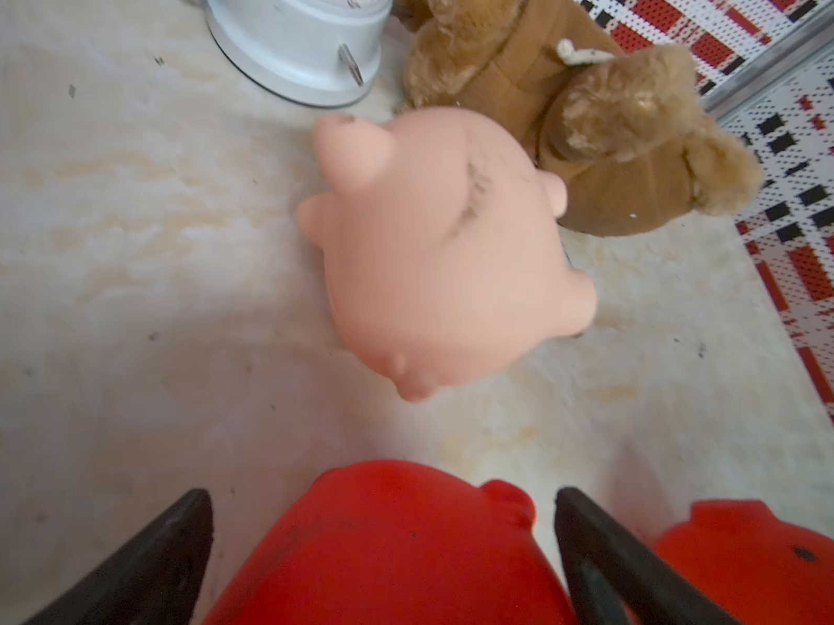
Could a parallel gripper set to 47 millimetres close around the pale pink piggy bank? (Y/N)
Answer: N
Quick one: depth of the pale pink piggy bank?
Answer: 118 millimetres
